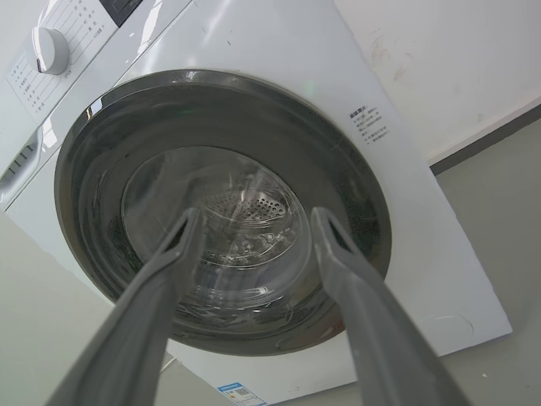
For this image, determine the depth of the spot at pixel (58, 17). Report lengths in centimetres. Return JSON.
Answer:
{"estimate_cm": 33.9}
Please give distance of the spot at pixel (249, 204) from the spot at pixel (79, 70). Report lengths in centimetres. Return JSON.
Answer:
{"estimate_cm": 30.9}
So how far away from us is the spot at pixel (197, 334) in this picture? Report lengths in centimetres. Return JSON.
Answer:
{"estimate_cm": 53.7}
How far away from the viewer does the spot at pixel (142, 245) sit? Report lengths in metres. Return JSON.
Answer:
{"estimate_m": 0.486}
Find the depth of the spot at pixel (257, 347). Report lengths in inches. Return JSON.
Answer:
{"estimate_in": 20.5}
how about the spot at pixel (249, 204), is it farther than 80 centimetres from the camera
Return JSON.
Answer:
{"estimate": false}
